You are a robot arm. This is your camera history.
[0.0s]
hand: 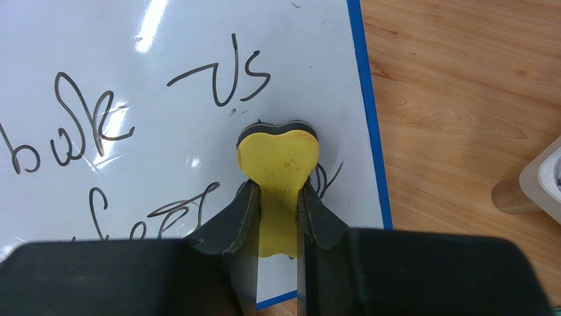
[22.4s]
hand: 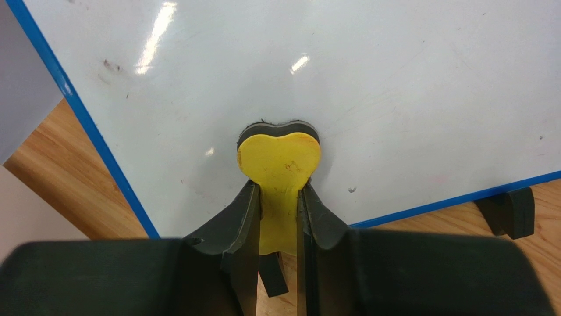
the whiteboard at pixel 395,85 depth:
5 inches
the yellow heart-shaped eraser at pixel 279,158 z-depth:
5 inches
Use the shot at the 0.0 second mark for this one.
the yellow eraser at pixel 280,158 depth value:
5 inches
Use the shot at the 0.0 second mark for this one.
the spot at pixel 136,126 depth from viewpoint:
5 inches
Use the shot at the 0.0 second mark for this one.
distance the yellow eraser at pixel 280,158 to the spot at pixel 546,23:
10 inches
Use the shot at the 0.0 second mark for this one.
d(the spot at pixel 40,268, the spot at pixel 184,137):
4 inches
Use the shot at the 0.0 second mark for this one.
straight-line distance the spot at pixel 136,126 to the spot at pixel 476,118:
9 inches
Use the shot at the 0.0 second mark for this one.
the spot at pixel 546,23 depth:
9 inches
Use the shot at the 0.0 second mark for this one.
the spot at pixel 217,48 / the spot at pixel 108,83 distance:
2 inches
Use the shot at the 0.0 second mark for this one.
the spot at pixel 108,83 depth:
5 inches
